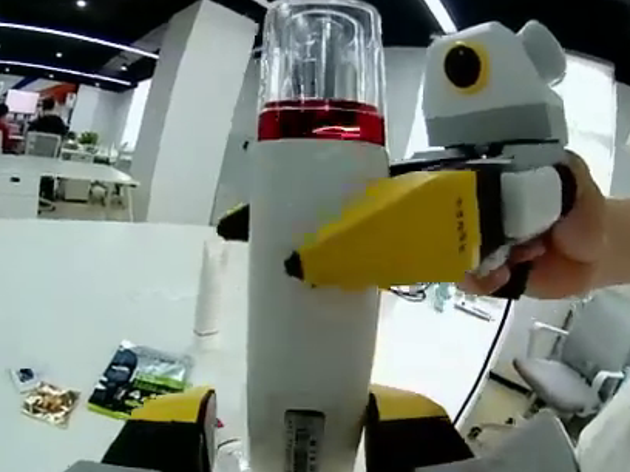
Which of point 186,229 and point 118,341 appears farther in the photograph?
point 186,229

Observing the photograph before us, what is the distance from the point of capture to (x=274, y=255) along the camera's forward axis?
7.5cm

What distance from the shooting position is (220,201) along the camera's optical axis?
3828 millimetres

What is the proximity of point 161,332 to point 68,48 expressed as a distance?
6298 millimetres

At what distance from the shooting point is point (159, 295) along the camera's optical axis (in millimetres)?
610

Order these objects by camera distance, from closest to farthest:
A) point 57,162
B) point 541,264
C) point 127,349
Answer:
point 541,264 → point 127,349 → point 57,162

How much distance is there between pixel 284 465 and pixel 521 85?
0.559 feet

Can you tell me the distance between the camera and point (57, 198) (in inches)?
140.88

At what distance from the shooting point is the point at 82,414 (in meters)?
0.258

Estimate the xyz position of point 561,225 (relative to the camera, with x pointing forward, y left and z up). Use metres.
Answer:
(0.136, -0.131, 0.006)

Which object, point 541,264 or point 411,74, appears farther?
point 411,74

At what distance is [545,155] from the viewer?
0.350ft

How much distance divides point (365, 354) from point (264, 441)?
40 mm

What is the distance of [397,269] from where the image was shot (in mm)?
67

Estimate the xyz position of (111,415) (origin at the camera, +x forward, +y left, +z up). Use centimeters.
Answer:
(27.6, 22.6, -20.6)

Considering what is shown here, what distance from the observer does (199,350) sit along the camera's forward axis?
18.57 inches

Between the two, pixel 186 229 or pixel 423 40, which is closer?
pixel 186 229

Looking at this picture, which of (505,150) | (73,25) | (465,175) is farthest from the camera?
(73,25)

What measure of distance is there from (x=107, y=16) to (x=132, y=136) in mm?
2260

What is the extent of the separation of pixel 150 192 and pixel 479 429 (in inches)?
119.04

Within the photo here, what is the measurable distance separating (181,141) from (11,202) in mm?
1568

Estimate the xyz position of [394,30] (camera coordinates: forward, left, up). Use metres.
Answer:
(2.676, -0.826, 2.009)

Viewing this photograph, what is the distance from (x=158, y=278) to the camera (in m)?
0.685
